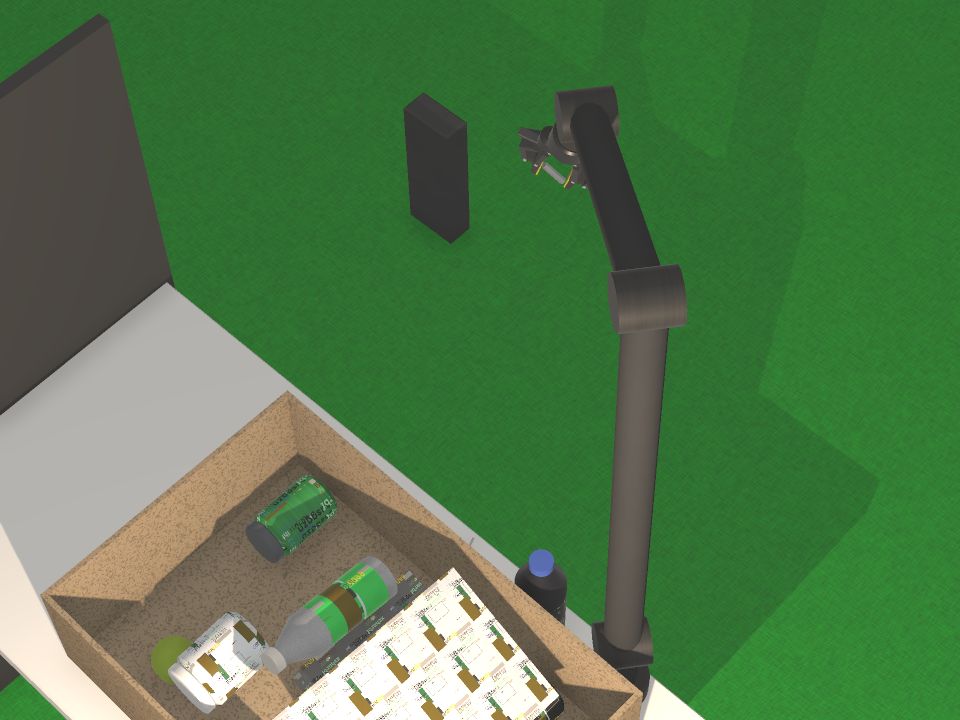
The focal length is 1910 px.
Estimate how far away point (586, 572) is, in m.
3.169
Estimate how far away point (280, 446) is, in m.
2.491
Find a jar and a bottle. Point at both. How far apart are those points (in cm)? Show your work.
Jar: pixel (291, 518), depth ≈ 244.4 cm
Bottle: pixel (332, 614), depth ≈ 225.4 cm
Gap across the image ≈ 11.8 cm
Depth gap = 244.4 − 225.4 = 19.0 cm
Distance = √(gap across the image² + depth gap²) = √(11.8² + 19.0²) = 22.4 cm
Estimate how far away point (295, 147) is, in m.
3.687
